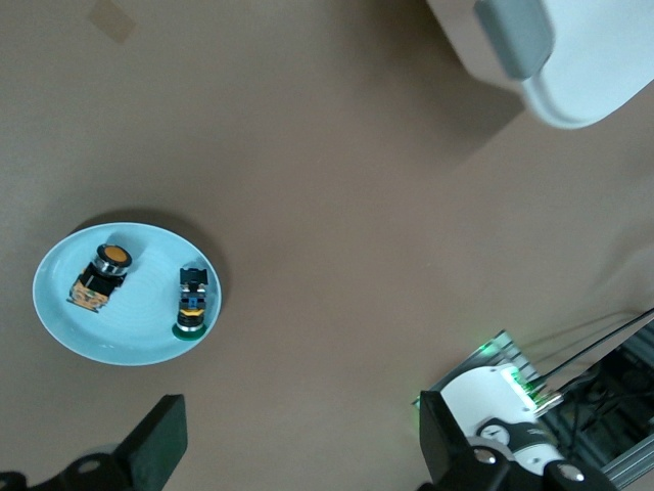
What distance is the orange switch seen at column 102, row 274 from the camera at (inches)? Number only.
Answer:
15.6
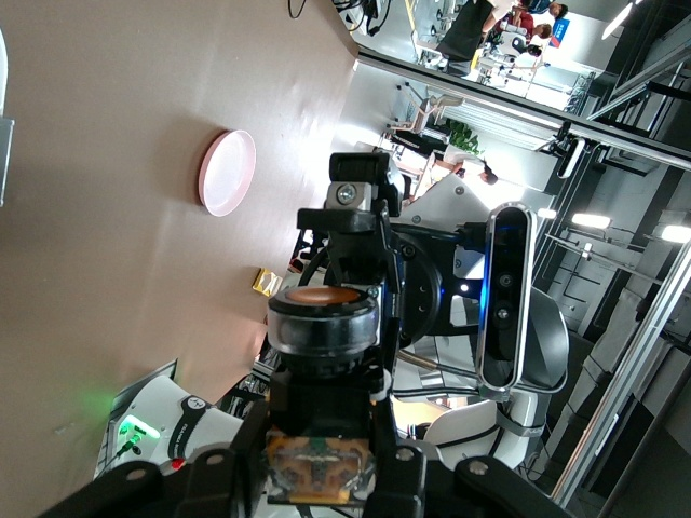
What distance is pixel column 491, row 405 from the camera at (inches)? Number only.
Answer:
21.1
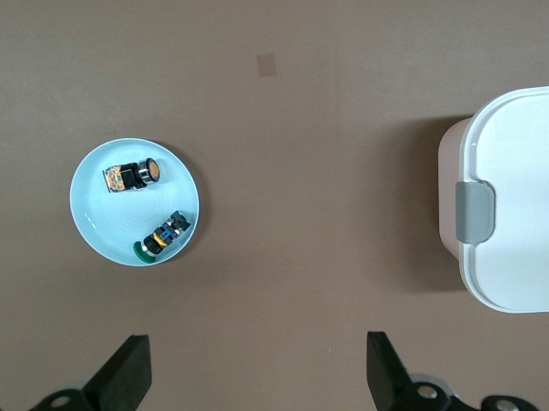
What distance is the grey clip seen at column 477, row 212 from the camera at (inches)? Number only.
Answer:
14.4
